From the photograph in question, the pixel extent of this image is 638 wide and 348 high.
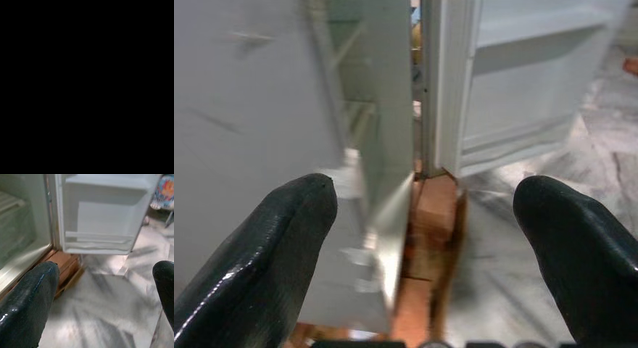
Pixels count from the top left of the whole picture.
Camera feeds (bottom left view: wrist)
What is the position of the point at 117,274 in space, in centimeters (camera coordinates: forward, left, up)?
(105.7, -22.1, -9.4)

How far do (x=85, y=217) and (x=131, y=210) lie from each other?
207mm

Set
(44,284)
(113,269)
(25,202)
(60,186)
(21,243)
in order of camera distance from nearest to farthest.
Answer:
(44,284), (60,186), (25,202), (21,243), (113,269)

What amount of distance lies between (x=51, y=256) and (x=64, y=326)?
1.250 ft

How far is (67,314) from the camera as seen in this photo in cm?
83.7

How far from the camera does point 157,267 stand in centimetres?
9.5

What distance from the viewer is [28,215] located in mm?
697

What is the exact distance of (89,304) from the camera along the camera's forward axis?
88.5 centimetres

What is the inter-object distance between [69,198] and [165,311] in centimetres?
58.8

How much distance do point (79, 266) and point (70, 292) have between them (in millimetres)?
183

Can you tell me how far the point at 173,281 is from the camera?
0.243ft

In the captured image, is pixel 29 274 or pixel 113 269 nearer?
pixel 29 274

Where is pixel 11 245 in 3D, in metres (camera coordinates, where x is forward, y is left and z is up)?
(0.700, 0.348, 0.073)

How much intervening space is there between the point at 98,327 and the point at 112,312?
119mm

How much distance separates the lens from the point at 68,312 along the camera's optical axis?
84.6 cm

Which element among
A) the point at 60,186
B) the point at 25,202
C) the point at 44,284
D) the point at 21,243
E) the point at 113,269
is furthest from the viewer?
the point at 113,269

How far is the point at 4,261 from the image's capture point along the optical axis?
694mm

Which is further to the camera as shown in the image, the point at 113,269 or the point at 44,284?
the point at 113,269

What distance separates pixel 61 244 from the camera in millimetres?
754

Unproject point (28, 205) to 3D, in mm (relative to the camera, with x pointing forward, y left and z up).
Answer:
(663, 257, 246)

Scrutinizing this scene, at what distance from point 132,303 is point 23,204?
803 mm

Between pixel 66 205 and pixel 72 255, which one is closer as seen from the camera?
pixel 66 205

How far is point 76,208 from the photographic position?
62.7 centimetres
